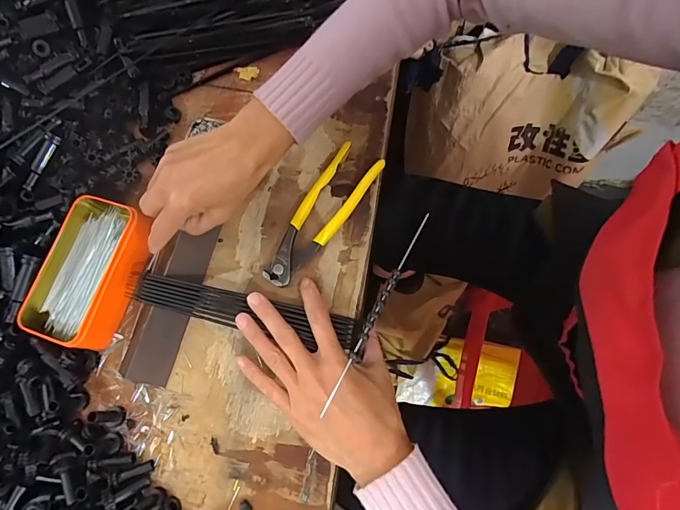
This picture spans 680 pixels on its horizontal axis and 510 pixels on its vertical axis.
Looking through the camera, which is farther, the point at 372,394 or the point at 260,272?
the point at 260,272

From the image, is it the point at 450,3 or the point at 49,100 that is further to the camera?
the point at 49,100

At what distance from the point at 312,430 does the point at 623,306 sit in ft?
0.799

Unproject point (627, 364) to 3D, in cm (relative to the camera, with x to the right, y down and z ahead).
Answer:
(17.2, 6.6, 26.0)

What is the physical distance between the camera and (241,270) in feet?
1.380

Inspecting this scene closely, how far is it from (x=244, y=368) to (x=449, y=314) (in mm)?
809

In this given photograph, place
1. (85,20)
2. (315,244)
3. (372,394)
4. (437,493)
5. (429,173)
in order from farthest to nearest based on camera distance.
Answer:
(429,173) > (85,20) > (315,244) > (372,394) > (437,493)

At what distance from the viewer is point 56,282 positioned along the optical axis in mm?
414

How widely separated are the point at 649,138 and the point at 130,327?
1.103 meters

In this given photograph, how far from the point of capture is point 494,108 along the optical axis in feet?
2.446

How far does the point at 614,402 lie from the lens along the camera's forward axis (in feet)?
0.914

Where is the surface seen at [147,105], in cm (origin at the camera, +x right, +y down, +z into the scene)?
(-21.9, -17.0, 45.2)

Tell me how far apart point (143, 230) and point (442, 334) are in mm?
837

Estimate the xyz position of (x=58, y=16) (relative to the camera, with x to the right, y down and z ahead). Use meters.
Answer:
(-0.339, -0.286, 0.472)

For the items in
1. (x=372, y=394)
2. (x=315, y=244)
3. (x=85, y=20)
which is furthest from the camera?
(x=85, y=20)

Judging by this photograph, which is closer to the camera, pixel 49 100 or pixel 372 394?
pixel 372 394

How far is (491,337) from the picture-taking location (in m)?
1.064

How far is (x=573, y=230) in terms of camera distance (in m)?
0.464

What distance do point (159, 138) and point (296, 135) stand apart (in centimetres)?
20.4

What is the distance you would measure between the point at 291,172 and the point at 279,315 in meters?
0.161

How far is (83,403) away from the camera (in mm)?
391

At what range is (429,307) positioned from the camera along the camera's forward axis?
3.554 ft

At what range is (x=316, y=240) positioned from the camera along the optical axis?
0.414m
